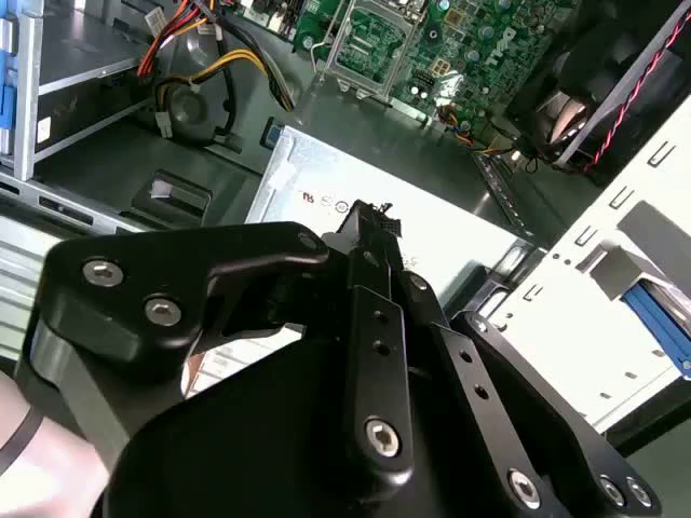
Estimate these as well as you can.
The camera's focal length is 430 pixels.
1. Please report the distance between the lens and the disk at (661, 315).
33.1 centimeters.
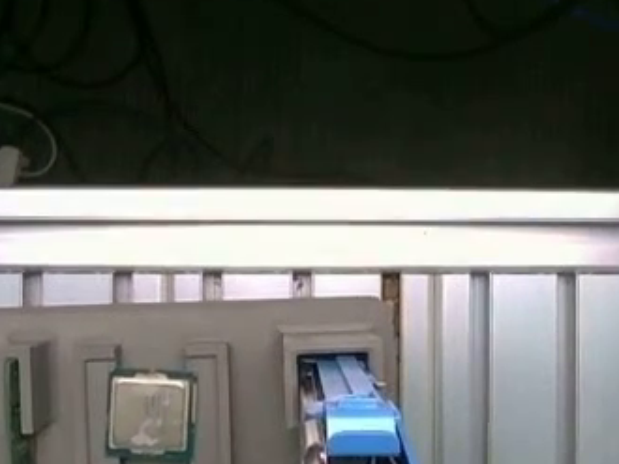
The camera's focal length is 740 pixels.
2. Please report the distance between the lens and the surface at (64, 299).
32.3 centimeters.
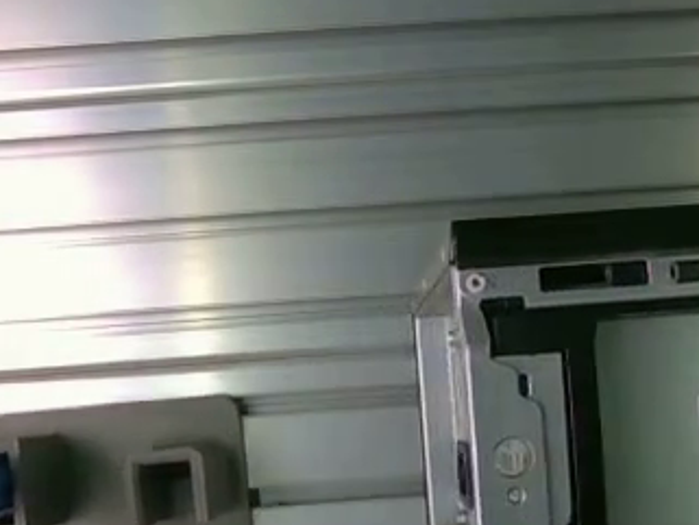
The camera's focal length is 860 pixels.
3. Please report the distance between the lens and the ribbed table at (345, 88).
38.5 centimeters.
